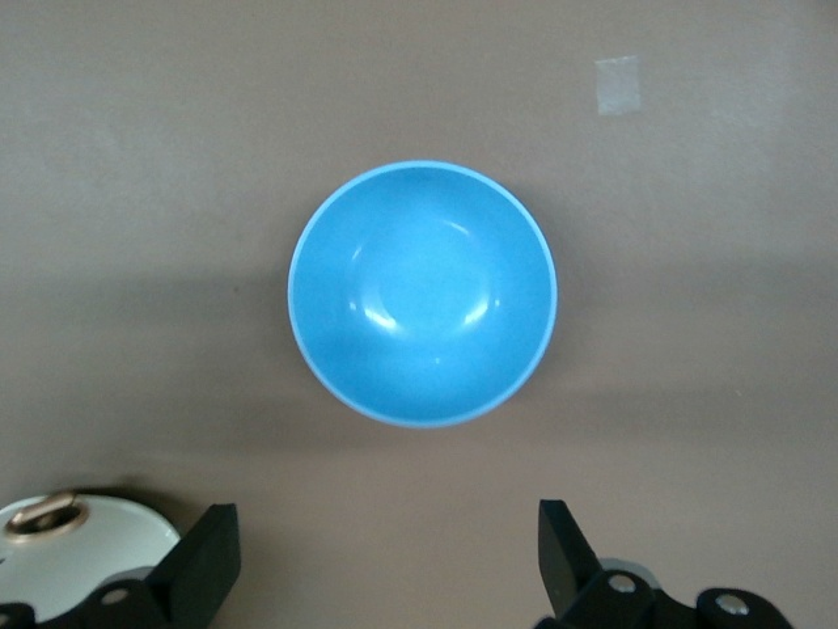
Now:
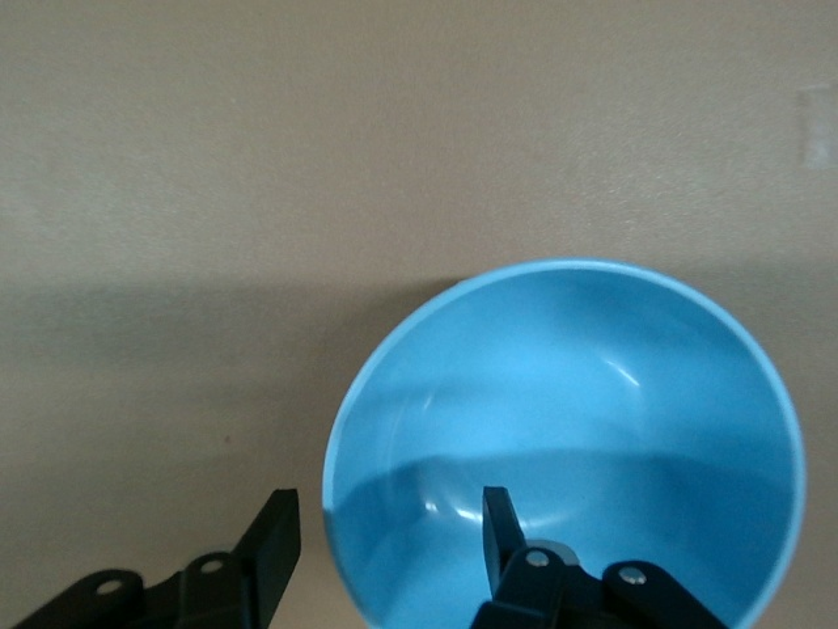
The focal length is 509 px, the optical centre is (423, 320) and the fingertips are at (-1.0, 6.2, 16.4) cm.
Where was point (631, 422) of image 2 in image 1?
[470, 263]
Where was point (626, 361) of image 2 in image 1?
[463, 224]
